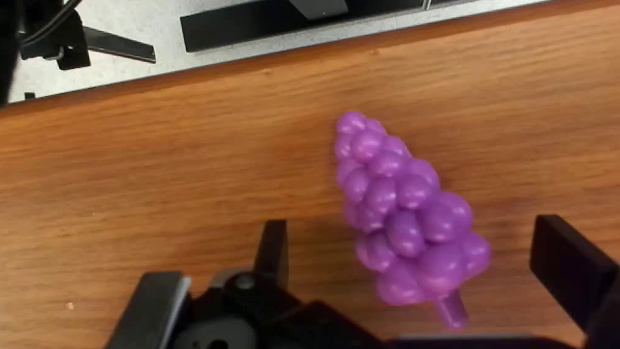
[request] Let me know the depth of the spot at pixel (502, 197). In metres, please. A rough figure will do. Use a full sentence.
[reply] In this image, the depth of the spot at pixel (502, 197) is roughly 0.16m.
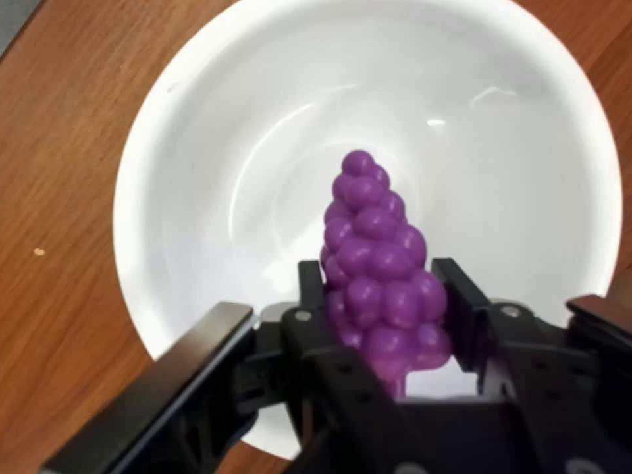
[request] Let me know the depth of the grapes at (376, 256). In metres, please. A rough figure will do. Use a full sentence.
[reply] In this image, the depth of the grapes at (376, 256) is roughly 0.15m.
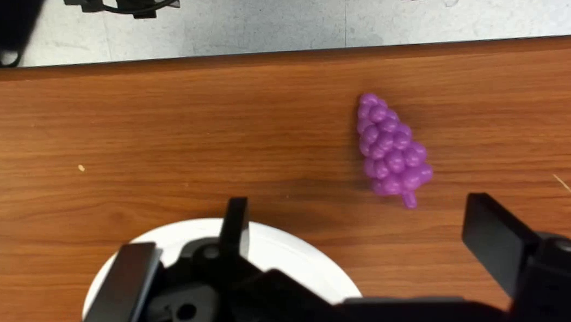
[request] Let me know the depth of the grapes at (392, 150). In metres, please. A rough figure will do. Use a full sentence.
[reply] In this image, the depth of the grapes at (392, 150) is roughly 0.25m.
